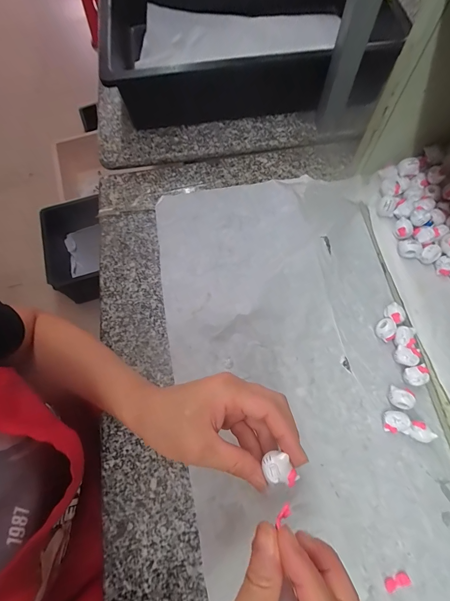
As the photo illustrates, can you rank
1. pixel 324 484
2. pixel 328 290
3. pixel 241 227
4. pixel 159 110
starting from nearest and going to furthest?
pixel 324 484
pixel 328 290
pixel 241 227
pixel 159 110

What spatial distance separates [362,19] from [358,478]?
52.6 centimetres

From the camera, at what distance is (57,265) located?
4.615 ft

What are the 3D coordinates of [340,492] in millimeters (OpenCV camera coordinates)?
(122, 202, 293)

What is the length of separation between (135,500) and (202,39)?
0.751 metres

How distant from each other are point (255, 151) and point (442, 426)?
46.4 centimetres

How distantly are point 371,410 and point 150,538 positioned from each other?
27.6 cm

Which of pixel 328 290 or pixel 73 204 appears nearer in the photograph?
pixel 328 290

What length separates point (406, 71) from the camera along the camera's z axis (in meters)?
0.309

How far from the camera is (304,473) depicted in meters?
0.298

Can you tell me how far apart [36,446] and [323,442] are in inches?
10.85

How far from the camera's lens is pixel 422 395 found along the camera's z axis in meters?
0.328

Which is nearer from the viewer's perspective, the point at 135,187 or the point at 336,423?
the point at 336,423

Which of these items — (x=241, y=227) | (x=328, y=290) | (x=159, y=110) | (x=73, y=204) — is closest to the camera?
(x=328, y=290)

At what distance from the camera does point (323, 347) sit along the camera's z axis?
35.5 centimetres

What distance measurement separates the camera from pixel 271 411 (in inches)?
7.92

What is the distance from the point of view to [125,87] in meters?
0.430

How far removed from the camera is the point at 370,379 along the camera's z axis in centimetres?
33.8

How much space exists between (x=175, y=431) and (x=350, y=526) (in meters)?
0.229

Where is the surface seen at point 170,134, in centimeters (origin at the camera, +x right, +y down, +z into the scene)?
(-9.1, -27.6, 49.5)

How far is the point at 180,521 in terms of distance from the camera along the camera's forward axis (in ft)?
0.957

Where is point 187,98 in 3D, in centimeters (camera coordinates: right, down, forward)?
(-5.6, -30.6, 45.3)

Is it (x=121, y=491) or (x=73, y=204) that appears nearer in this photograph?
(x=121, y=491)
